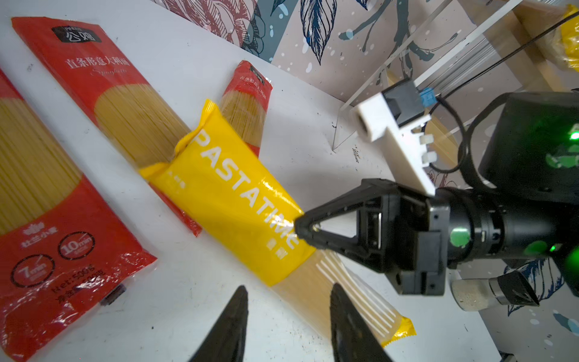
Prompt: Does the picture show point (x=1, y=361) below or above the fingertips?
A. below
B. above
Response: A

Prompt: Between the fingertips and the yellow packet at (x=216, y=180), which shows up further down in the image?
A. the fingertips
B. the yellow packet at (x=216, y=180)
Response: A

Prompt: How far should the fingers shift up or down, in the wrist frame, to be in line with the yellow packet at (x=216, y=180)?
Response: 0.6 centimeters up

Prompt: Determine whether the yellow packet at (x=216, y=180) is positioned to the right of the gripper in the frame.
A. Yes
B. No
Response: B

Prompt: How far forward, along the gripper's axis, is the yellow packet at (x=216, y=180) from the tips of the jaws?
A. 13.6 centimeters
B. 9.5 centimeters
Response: B

